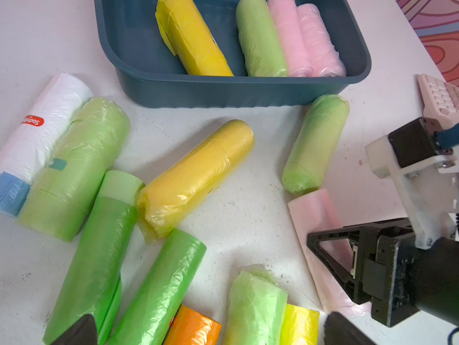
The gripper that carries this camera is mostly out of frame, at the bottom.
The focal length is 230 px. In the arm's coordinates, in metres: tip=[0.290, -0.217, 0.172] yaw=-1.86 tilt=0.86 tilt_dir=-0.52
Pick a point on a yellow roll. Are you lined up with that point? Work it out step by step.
Yellow roll: at (189, 41)
Going straight down, the gripper lands at: (173, 308)
Error right in the image ≈ 0.005 m
Error up in the image ≈ 0.289 m
Image right, in the arm's axes = (cos(yaw), sin(yaw)) = (cos(-1.86), sin(-1.86)) = (-0.285, -0.958)
Image up, in the arm's axes = (-sin(yaw), cos(yaw)) = (0.958, -0.285)
Move = error right · image right + error up · image up = 0.005 · (-0.285, -0.958) + 0.289 · (0.958, -0.285) = (0.275, -0.087) m
New position = tip + move = (0.290, -0.217) + (0.275, -0.087) = (0.565, -0.304) m
Distance to move = √(0.275² + (-0.087)²) = 0.288 m
Lined up (within 0.02 m)? 0.288 ≥ 0.02, so no
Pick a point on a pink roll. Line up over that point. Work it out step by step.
Pink roll: at (327, 65)
Going straight down, the gripper lands at: (173, 308)
Error right in the image ≈ 0.208 m
Error up in the image ≈ 0.303 m
Image right, in the arm's axes = (cos(yaw), sin(yaw)) = (cos(-1.86), sin(-1.86)) = (-0.285, -0.958)
Image up, in the arm's axes = (-sin(yaw), cos(yaw)) = (0.958, -0.285)
Move = error right · image right + error up · image up = 0.208 · (-0.285, -0.958) + 0.303 · (0.958, -0.285) = (0.231, -0.286) m
New position = tip + move = (0.290, -0.217) + (0.231, -0.286) = (0.521, -0.503) m
Distance to move = √(0.231² + (-0.286)²) = 0.368 m
Lined up to begin with (within 0.02 m)? 0.368 ≥ 0.02, so no
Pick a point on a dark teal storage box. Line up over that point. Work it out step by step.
Dark teal storage box: at (157, 83)
Going straight down, the gripper lands at: (173, 308)
Error right in the image ≈ -0.030 m
Error up in the image ≈ 0.202 m
Image right, in the arm's axes = (cos(yaw), sin(yaw)) = (cos(-1.86), sin(-1.86)) = (-0.285, -0.958)
Image up, in the arm's axes = (-sin(yaw), cos(yaw)) = (0.958, -0.285)
Move = error right · image right + error up · image up = -0.030 · (-0.285, -0.958) + 0.202 · (0.958, -0.285) = (0.202, -0.029) m
New position = tip + move = (0.290, -0.217) + (0.202, -0.029) = (0.492, -0.246) m
Distance to move = √(0.202² + (-0.029)²) = 0.204 m
Lined up to begin with (within 0.02 m)? 0.204 ≥ 0.02, so no
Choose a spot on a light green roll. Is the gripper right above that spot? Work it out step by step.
Light green roll: at (306, 167)
Going straight down, the gripper lands at: (173, 308)
Error right in the image ≈ 0.152 m
Error up in the image ≈ 0.144 m
Image right, in the arm's axes = (cos(yaw), sin(yaw)) = (cos(-1.86), sin(-1.86)) = (-0.285, -0.958)
Image up, in the arm's axes = (-sin(yaw), cos(yaw)) = (0.958, -0.285)
Move = error right · image right + error up · image up = 0.152 · (-0.285, -0.958) + 0.144 · (0.958, -0.285) = (0.095, -0.187) m
New position = tip + move = (0.290, -0.217) + (0.095, -0.187) = (0.385, -0.404) m
Distance to move = √(0.095² + (-0.187)²) = 0.210 m
Lined up (within 0.02 m)? 0.210 ≥ 0.02, so no
